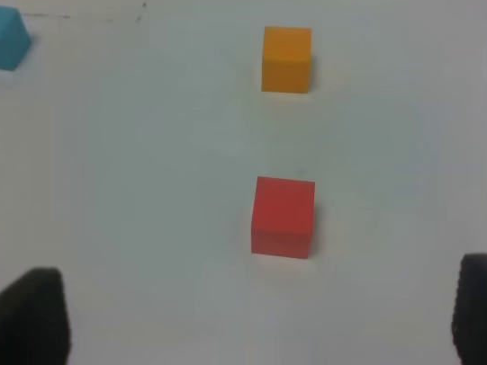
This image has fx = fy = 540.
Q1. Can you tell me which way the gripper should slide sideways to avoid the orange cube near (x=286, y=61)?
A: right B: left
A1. B

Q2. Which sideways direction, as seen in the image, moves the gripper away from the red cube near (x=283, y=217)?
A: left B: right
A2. A

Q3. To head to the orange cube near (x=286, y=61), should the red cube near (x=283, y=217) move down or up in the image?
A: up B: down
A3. A

